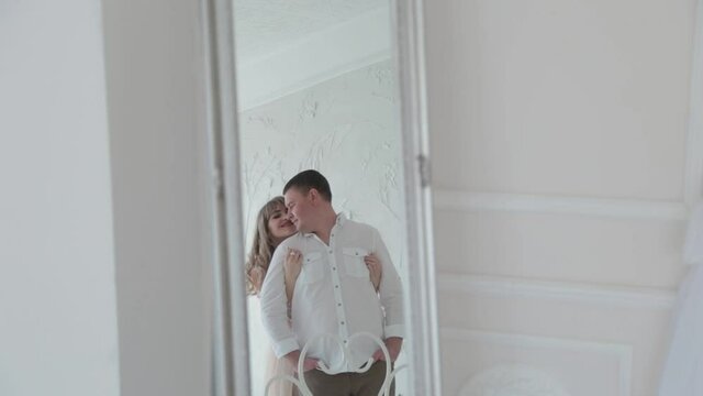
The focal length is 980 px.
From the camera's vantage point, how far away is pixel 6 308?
172 cm

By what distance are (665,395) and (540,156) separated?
45 centimetres

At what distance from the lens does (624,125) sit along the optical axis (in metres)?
1.66

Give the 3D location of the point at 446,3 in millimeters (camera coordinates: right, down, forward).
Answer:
(168, -344, 1735)

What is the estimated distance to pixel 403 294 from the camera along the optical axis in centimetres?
168

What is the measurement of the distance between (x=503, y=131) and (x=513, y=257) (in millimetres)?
225

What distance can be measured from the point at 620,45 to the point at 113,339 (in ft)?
3.17

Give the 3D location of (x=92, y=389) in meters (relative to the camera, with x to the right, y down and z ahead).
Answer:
(-0.43, 0.32, 1.61)

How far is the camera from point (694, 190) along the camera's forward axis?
162cm

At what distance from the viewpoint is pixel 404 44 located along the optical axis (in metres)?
1.66

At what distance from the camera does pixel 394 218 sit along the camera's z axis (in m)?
1.68

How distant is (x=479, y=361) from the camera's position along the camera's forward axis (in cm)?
178

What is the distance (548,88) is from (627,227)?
27 centimetres

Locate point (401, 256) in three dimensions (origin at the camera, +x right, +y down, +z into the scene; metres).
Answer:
(0.09, 0.10, 1.68)

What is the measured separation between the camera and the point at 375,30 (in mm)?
1661

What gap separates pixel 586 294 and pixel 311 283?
18.7 inches

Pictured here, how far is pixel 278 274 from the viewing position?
1670mm

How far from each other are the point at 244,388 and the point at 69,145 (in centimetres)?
50
